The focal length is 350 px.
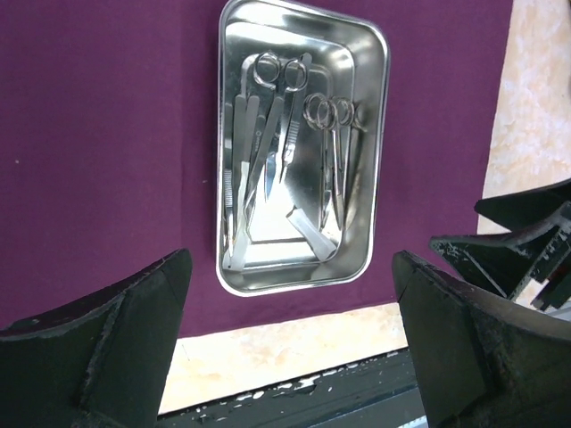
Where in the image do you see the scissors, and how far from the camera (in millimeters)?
[335,147], 360 millimeters

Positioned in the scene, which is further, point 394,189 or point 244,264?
point 394,189

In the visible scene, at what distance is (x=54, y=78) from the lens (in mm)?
247

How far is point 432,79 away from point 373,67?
0.112m

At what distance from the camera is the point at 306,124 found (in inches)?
13.48

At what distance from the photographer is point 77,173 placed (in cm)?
26.4

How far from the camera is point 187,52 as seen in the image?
0.283 meters

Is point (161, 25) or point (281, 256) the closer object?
point (161, 25)

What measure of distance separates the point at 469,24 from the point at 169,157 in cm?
38.7

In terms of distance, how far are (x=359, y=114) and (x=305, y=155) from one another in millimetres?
72

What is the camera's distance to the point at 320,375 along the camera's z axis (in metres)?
0.410

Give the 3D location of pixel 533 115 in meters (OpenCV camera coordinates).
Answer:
(0.358, -0.146, 0.507)

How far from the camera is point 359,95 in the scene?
0.355 meters

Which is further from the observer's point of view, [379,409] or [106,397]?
[379,409]

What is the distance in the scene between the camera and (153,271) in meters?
0.115

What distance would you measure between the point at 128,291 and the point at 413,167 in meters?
0.380

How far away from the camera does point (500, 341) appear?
7.2 centimetres

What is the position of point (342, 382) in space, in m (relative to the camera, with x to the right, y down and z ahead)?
(0.064, 0.208, 0.427)
